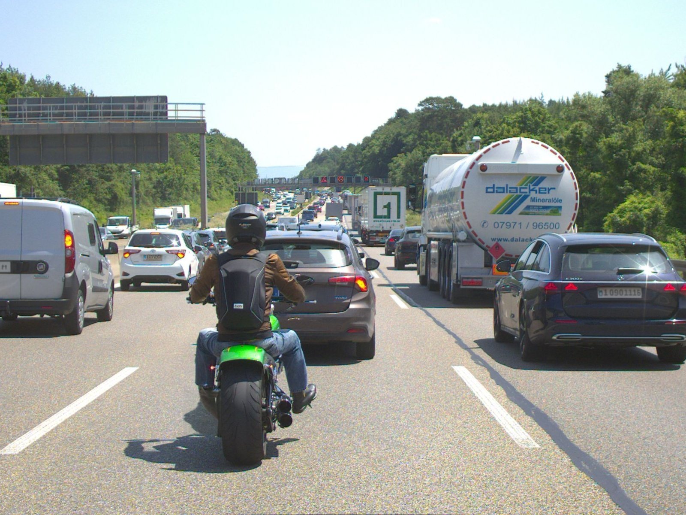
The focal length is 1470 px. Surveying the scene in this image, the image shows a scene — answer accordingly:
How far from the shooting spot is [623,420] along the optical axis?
11.8 meters

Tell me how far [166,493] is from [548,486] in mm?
2263

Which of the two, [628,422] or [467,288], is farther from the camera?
[467,288]

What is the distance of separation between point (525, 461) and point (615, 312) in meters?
6.15

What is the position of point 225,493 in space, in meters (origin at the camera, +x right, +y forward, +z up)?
(-0.68, 8.57, -1.36)

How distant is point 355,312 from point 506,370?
69.9 inches

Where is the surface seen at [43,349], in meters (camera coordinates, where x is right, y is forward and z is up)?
(-3.70, 18.17, -1.13)

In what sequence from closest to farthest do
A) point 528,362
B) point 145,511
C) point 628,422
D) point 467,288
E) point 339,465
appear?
point 145,511 → point 339,465 → point 628,422 → point 528,362 → point 467,288

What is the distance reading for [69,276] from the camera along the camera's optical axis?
19.8 m

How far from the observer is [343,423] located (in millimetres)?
11508

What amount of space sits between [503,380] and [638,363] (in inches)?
104

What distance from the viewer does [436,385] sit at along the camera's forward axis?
46.9 ft

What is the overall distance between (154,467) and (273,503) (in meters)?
1.27

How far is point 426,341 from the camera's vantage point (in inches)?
775

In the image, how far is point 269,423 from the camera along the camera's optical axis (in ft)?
29.4

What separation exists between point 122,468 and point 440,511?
7.64 feet

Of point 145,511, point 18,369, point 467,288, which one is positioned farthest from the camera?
point 467,288

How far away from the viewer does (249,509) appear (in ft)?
26.3

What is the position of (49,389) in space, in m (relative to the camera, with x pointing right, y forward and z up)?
(-2.75, 13.73, -1.22)

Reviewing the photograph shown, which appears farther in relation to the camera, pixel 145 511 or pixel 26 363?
pixel 26 363

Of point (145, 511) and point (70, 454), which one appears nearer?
point (145, 511)

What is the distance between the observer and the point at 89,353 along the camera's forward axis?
17.4 m

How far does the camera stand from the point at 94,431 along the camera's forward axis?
1088cm
